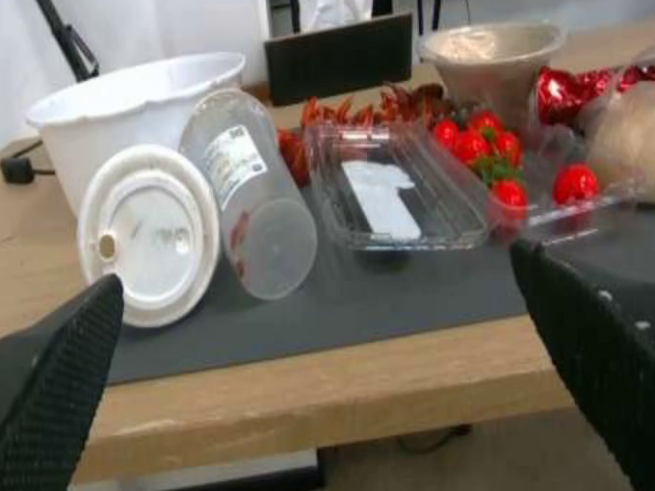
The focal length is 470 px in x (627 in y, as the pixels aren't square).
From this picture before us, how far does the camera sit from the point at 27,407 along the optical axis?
0.242 ft

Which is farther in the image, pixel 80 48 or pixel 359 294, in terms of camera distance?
pixel 80 48

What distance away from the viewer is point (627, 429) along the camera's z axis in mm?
89

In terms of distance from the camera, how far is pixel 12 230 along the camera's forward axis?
0.448 m

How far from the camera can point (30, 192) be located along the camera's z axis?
533 mm

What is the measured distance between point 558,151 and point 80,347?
0.361 metres

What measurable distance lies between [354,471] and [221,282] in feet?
2.958

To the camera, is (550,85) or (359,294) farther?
(550,85)

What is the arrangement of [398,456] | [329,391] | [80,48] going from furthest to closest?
[398,456] → [80,48] → [329,391]

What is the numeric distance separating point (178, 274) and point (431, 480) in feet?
3.134

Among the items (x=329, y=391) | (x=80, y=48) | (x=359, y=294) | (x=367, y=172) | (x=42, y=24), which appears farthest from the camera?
(x=42, y=24)

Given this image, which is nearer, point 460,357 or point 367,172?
point 460,357

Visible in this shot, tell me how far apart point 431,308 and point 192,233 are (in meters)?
0.142

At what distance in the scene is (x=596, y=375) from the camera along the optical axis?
95 mm

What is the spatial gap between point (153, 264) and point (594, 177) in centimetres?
27.9

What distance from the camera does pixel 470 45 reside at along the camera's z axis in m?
0.579

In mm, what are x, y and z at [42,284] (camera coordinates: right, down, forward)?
(-225, 24, 349)

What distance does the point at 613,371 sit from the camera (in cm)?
9.1

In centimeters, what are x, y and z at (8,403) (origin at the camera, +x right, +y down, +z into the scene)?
(-5.2, 2.0, 7.2)

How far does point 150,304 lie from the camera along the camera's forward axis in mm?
267

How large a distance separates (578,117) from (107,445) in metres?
0.383

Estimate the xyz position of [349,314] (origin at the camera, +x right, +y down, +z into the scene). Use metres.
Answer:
(0.013, 0.030, 0.276)

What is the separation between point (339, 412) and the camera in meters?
0.226
